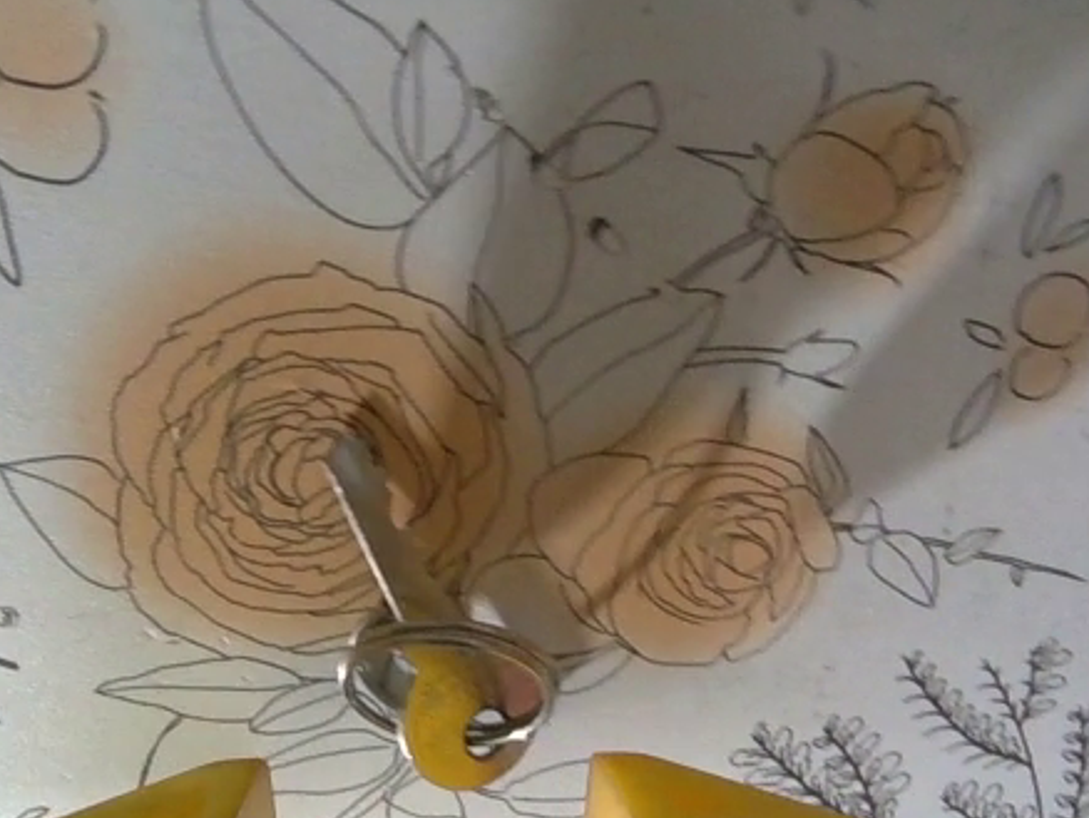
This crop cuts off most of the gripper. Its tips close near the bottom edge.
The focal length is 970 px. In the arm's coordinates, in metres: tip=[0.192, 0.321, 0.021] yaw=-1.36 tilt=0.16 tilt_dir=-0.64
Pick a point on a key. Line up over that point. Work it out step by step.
Key: at (411, 590)
Where the gripper would land: (434, 806)
Gap right in the image: about -0.001 m
Gap up in the image: about 0.021 m
Image right, in the arm's axes = (cos(yaw), sin(yaw)) = (cos(-1.36), sin(-1.36)) = (0.209, -0.978)
Image up, in the arm's axes = (-sin(yaw), cos(yaw)) = (0.978, 0.209)
Move = gap right * image right + gap up * image up = -0.001 * (0.209, -0.978) + 0.021 * (0.978, 0.209) = (0.020, 0.005) m
Target = tip + move = (0.192, 0.321) + (0.020, 0.005) = (0.212, 0.326) m
Distance to move = sqrt(0.020^2 + 0.005^2) = 0.021 m
Already lined up (within 0.02 m)? 0.021 >= 0.02, so no
